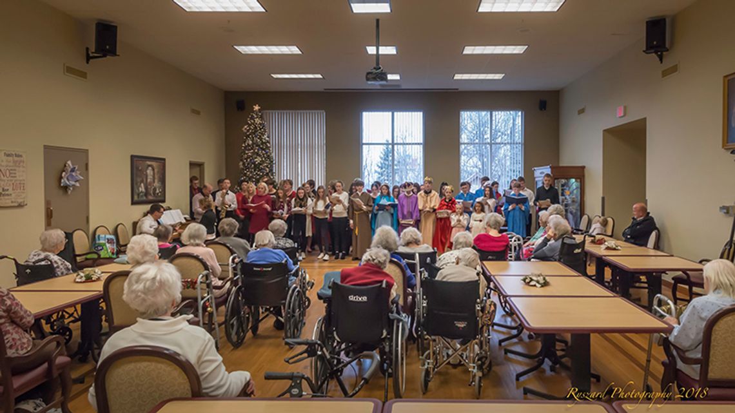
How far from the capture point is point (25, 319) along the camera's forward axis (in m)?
2.81

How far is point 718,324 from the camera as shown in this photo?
256 centimetres

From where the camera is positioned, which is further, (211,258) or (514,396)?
(211,258)

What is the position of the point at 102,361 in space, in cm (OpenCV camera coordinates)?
(-104, 61, 185)

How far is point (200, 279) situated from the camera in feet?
14.0

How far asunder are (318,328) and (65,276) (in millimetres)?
2706

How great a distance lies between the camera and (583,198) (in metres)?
11.3

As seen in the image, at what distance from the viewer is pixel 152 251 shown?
13.7ft

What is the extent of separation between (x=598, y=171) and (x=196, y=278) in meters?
9.34

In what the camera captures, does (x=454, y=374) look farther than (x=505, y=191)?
No

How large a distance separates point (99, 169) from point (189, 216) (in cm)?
334

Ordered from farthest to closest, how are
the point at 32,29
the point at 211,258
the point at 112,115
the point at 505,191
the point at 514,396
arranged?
the point at 505,191 > the point at 112,115 > the point at 32,29 > the point at 211,258 > the point at 514,396

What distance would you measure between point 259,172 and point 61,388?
30.5ft

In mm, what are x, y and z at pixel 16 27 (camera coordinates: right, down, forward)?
(-4696, -2398, 6281)

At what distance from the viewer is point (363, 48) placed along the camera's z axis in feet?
29.6

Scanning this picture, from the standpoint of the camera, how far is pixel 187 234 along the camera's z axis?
4.93 meters

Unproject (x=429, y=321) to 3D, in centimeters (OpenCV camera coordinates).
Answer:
(49, 90, 368)

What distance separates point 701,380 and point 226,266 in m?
4.47

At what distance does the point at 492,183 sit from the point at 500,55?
337cm

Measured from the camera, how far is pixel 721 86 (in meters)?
6.22

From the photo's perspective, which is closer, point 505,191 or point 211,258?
point 211,258

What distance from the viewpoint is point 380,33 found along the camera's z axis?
8.15m

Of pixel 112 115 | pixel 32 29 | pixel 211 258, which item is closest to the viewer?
pixel 211 258
